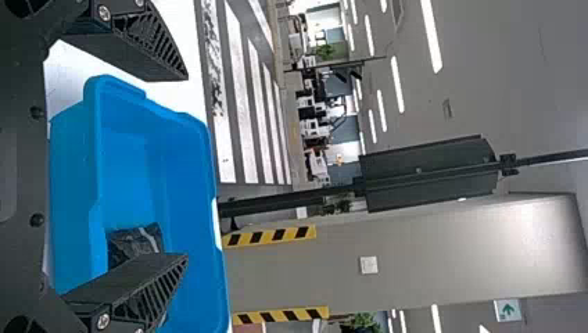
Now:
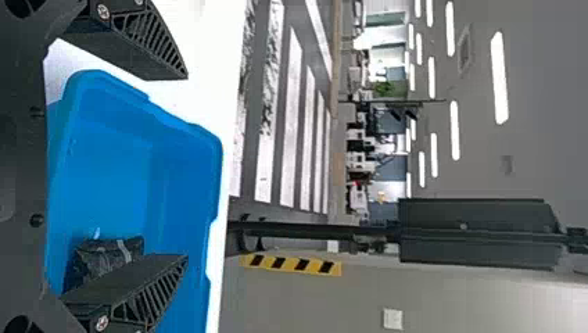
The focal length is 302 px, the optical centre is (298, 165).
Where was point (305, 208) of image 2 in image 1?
[270, 182]
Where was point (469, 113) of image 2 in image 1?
[408, 66]
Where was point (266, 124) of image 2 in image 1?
[218, 104]
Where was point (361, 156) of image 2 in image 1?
[314, 122]
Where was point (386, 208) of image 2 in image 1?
[345, 169]
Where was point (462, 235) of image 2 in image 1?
[418, 178]
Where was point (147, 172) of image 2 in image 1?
[145, 165]
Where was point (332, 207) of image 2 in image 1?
[294, 177]
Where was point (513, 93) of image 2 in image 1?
[444, 42]
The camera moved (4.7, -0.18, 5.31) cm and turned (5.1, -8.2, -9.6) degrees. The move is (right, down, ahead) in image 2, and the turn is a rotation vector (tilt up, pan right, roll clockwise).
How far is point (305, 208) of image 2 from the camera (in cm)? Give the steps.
Same point in image 1: (270, 182)
Lens distortion: small
Without the rotation = (270, 182) rotated by (-5.1, 8.2, 9.6) degrees = (308, 208)
Shift in x = 308 - 305 = 3 px, too small to triangulate
Depth ~ 460.6 cm
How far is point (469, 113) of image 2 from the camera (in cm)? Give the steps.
Same point in image 1: (408, 66)
Lens distortion: small
Without the rotation = (408, 66) rotated by (-5.1, 8.2, 9.6) degrees = (470, 113)
Shift in x = 470 - 469 = 1 px, too small to triangulate
Depth ~ 555.1 cm
